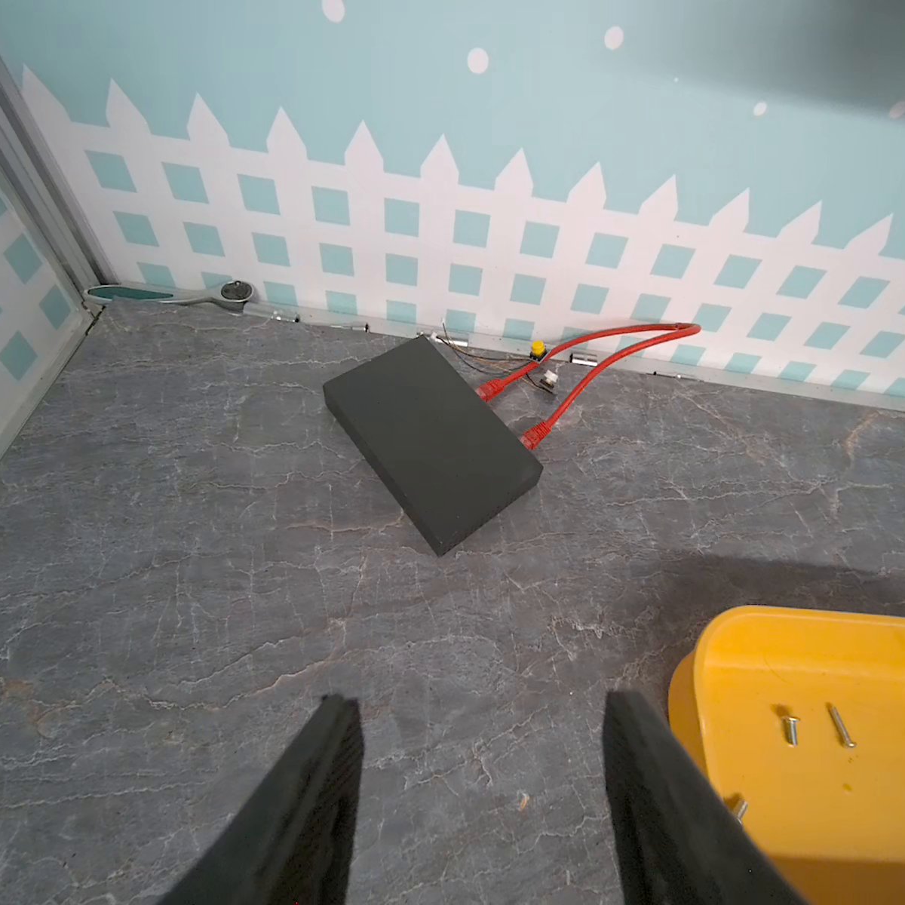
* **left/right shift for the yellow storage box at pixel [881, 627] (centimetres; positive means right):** +25
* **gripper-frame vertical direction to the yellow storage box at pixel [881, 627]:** down
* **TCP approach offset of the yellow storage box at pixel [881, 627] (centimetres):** 17
